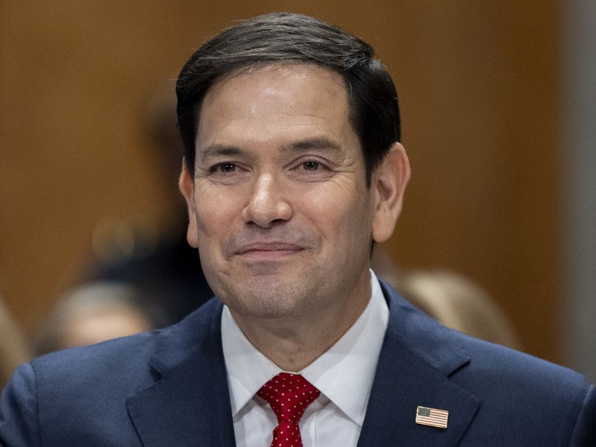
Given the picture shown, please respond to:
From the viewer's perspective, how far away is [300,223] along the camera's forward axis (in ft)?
17.9

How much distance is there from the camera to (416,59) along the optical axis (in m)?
13.2

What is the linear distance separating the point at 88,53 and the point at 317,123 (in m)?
6.88

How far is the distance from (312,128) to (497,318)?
3191 mm

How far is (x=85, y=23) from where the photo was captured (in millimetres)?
12287

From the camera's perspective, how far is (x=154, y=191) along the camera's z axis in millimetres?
12538

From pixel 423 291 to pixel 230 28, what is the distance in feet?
7.97

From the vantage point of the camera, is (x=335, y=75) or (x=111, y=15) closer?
(x=335, y=75)

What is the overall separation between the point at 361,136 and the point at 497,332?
8.52 feet

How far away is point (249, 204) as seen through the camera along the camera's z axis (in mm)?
5430

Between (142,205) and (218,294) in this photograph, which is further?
(142,205)

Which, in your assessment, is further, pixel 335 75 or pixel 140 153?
pixel 140 153

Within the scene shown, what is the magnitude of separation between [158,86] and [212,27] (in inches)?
33.9

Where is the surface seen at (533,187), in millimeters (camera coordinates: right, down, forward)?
(1418, -217, 13408)

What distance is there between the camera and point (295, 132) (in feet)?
18.0

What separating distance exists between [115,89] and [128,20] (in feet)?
1.33

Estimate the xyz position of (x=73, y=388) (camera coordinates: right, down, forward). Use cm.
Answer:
(-57, 42, 569)

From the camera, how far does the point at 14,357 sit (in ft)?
24.4

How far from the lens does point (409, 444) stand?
18.3 feet

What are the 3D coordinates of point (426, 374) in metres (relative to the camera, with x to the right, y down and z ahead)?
(0.34, 0.39, 5.83)

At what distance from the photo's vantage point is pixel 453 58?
43.5ft
